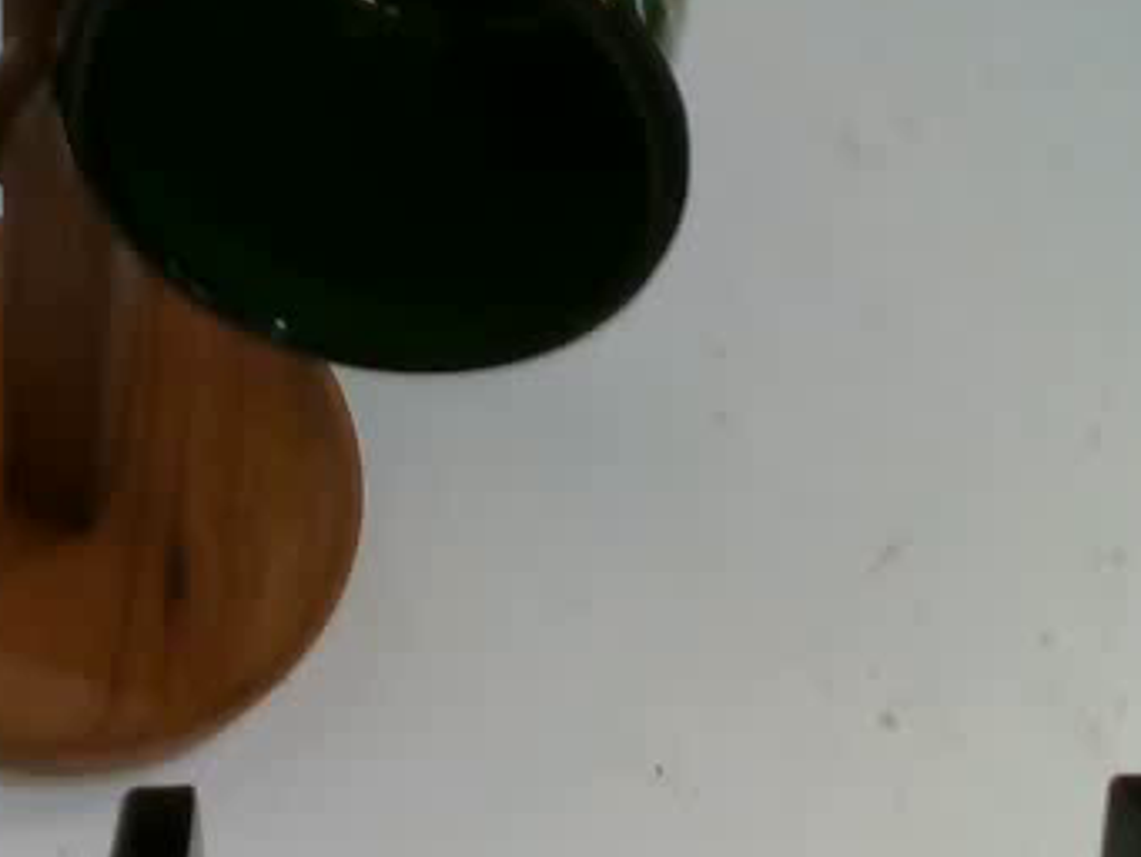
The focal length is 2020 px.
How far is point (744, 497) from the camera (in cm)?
52.9
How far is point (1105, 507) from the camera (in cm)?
53.9
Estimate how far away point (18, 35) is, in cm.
33.5
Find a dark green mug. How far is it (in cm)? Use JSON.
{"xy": [373, 98], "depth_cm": 34.4}
